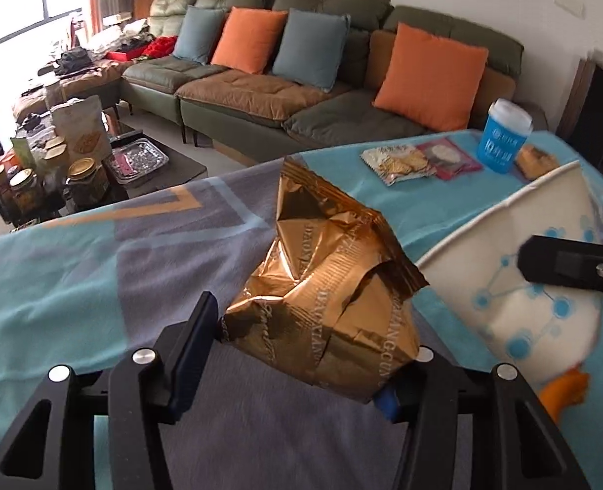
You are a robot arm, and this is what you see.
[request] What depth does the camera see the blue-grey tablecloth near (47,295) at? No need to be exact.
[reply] ~15 centimetres
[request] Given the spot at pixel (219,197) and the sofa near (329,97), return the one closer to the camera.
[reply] the spot at pixel (219,197)
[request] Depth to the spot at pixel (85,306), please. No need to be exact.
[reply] ~15 centimetres
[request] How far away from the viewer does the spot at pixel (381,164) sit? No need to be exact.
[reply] ~27 centimetres
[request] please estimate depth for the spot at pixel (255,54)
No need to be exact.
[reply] ~139 centimetres
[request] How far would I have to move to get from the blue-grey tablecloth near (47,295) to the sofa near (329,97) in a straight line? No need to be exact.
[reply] ~128 centimetres
